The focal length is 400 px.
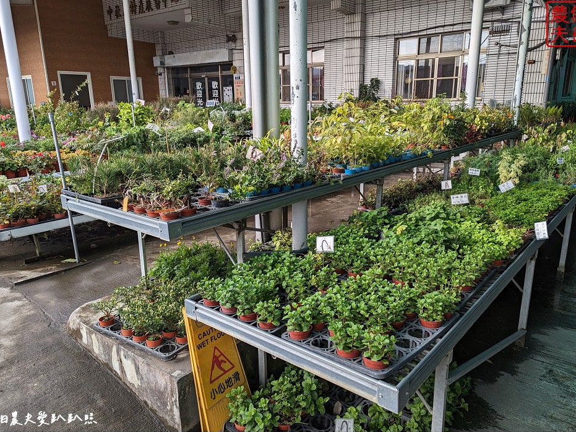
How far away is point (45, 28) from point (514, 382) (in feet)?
57.3

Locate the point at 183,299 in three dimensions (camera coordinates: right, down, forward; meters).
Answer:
(-0.86, 0.68, 3.27)

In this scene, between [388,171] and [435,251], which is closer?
[435,251]

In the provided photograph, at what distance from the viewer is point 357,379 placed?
1781mm

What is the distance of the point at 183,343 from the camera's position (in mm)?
2938

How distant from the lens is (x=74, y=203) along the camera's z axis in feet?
11.8

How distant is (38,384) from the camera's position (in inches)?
120

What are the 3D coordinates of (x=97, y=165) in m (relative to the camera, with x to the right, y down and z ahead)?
(-1.76, -0.47, 3.67)

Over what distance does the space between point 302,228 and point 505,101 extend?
31.6 ft

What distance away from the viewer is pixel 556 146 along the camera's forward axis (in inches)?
276

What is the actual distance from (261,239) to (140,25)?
15048 mm

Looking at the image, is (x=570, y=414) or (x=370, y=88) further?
(x=370, y=88)

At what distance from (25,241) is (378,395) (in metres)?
6.26

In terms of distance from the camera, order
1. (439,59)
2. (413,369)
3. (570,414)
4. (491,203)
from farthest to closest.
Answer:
(439,59) → (491,203) → (570,414) → (413,369)

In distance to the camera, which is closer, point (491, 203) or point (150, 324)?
point (150, 324)

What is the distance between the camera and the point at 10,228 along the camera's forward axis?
4826 millimetres

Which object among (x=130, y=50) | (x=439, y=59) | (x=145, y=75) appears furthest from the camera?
(x=145, y=75)

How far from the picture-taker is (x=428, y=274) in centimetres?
248

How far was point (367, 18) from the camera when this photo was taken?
42.2ft

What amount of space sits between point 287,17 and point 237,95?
3.53 m

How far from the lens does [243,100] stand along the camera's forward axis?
1418cm

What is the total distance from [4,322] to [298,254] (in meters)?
3.06

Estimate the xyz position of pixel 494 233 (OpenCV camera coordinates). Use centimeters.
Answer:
(162, 14, 314)
